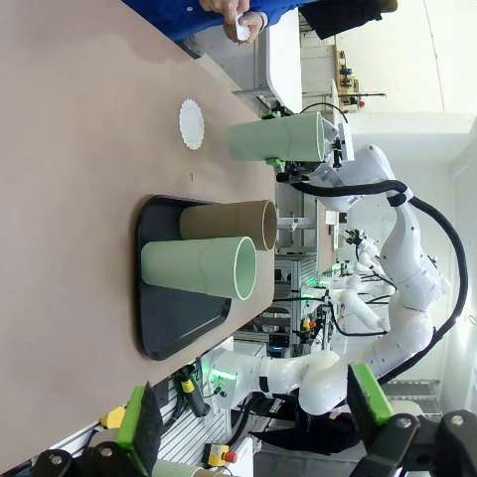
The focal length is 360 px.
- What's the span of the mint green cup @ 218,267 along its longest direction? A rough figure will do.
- 16 cm
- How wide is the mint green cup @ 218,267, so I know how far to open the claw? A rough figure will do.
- 7 cm
